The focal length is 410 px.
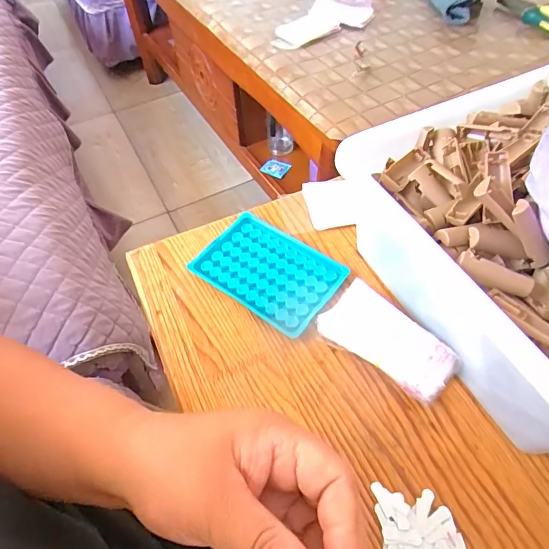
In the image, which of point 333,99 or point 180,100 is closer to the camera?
point 333,99

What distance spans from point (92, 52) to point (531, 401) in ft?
6.635

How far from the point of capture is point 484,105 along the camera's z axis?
0.371m

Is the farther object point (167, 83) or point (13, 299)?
point (167, 83)

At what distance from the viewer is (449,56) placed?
2.329ft

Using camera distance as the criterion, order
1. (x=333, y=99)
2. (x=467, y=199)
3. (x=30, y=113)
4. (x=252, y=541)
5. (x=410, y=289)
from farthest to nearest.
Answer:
(x=30, y=113) > (x=333, y=99) > (x=410, y=289) > (x=467, y=199) > (x=252, y=541)

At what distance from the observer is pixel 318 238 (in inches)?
17.17

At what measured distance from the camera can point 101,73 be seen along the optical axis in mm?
1708

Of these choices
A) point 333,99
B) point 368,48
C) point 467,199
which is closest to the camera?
point 467,199

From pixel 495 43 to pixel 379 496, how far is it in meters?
0.758

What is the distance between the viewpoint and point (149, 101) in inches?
62.96

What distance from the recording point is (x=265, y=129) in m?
1.045

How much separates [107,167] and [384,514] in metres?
1.332

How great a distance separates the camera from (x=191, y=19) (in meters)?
0.967

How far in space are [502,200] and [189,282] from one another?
274mm

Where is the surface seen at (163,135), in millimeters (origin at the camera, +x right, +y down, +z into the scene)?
(-391, -490, 1458)

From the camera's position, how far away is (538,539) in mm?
280

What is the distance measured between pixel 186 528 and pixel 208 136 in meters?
1.347

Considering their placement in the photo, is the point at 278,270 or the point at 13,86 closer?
the point at 278,270

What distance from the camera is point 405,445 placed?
316 millimetres

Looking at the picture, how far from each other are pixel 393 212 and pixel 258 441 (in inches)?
9.47

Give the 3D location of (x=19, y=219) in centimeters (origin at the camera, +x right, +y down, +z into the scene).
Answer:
(-37.8, -8.2, 61.0)

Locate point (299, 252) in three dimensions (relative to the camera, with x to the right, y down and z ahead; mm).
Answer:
(26, -23, 420)
